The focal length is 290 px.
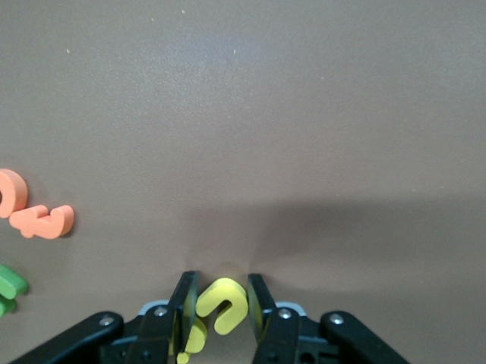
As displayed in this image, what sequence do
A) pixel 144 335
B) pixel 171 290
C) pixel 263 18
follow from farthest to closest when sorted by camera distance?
pixel 171 290, pixel 263 18, pixel 144 335

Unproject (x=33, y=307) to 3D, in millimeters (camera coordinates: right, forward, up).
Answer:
(-124, 170, -73)

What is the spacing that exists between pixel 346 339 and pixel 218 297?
71mm

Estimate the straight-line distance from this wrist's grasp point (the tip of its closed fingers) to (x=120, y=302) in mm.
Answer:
60

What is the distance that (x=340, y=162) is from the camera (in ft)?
0.473

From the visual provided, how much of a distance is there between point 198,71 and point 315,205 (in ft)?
0.291

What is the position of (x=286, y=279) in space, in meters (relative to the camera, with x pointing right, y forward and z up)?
(0.022, 0.154, -0.051)

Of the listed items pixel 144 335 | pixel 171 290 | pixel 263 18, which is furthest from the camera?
pixel 171 290

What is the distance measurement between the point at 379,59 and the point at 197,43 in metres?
0.088

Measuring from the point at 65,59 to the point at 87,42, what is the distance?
0.015 m

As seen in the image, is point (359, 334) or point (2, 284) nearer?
point (359, 334)

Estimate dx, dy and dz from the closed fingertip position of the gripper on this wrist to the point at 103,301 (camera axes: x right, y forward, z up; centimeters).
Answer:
(-6.9, 0.2, -0.7)

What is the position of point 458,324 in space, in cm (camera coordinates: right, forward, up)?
(10.8, 14.8, -7.2)

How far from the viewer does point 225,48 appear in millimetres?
143

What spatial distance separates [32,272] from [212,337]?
110 mm

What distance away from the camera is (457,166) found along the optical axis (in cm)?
13.9

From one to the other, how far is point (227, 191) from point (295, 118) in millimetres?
50

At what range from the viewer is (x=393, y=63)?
13.6 centimetres

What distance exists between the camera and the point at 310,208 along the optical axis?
0.486ft

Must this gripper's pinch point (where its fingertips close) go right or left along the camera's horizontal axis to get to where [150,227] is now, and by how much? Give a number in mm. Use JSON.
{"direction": "left", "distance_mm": 40}

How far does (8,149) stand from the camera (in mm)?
159

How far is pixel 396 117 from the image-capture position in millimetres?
139

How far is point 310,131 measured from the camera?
0.144 m

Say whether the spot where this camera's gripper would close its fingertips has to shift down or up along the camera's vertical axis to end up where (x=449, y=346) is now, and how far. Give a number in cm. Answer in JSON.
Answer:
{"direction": "down", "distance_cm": 2.4}

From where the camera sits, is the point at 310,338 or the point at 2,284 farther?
the point at 2,284

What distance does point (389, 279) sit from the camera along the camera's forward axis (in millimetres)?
149
